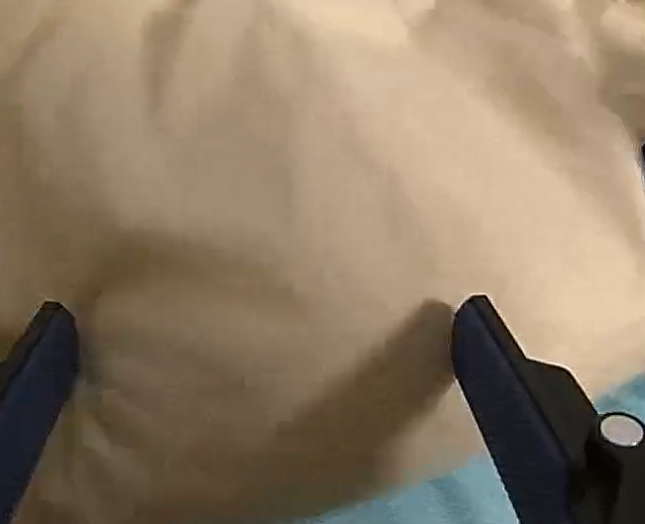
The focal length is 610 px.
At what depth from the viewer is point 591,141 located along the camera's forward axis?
0.196 m

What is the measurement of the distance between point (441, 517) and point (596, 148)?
130 millimetres

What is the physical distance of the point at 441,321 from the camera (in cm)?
14.1

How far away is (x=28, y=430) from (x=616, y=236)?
6.72 inches

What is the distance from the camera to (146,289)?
0.419 feet

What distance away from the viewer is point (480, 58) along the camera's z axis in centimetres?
20.9

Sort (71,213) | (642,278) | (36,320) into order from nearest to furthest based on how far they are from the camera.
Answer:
(36,320), (71,213), (642,278)

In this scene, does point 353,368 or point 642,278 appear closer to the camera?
point 353,368

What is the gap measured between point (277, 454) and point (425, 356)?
0.130 feet

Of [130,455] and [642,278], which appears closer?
[130,455]

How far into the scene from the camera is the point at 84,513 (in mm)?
110

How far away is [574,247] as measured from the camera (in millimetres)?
171

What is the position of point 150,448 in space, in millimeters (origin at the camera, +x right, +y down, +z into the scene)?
(-33, 39, 116)

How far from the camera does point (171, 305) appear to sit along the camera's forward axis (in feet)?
0.418

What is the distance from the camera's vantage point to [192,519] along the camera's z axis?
11.6 cm

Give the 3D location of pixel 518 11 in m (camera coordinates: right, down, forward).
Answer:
(0.085, -0.101, 0.232)

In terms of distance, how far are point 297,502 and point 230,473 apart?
0.017m
